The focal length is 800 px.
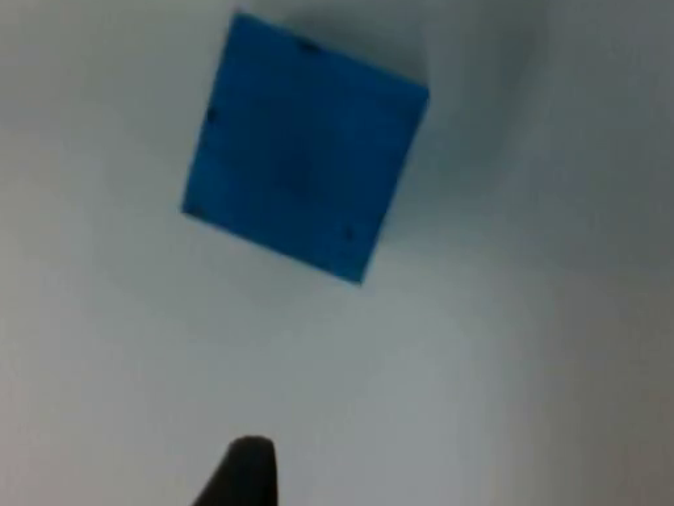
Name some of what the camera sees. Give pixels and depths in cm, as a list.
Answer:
- blue block (302, 145): 19.6 cm

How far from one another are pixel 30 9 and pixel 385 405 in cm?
16.7

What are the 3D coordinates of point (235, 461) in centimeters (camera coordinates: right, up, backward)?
(-1.4, -2.8, -10.7)

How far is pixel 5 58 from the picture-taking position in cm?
25.3

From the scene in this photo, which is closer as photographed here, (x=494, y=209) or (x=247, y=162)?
(x=247, y=162)

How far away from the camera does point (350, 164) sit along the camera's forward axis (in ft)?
0.640

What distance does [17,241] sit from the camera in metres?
0.265

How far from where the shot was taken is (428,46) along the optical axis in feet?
0.776

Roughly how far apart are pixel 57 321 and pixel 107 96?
0.077 meters

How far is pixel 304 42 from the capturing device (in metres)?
0.194

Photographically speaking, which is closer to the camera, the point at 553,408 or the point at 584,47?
the point at 584,47

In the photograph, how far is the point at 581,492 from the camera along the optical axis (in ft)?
0.841

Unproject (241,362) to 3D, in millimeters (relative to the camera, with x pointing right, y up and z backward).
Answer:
(-32, -36, -263)

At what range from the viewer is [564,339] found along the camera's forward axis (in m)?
0.248

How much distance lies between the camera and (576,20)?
0.756ft

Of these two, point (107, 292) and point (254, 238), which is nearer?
point (254, 238)

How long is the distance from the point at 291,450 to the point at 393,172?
0.379 ft

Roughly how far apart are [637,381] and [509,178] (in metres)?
0.074
